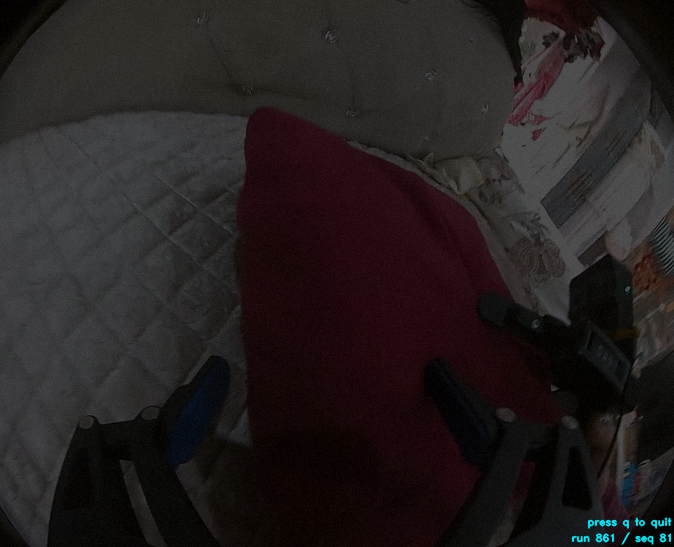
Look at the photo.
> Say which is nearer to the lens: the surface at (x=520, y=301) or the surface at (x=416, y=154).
The surface at (x=520, y=301).
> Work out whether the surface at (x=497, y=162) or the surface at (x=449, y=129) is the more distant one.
The surface at (x=497, y=162).
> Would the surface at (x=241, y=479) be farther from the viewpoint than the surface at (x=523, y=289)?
No.
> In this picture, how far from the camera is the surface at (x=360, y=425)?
93mm.
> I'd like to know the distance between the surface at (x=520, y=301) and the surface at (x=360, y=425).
407mm.
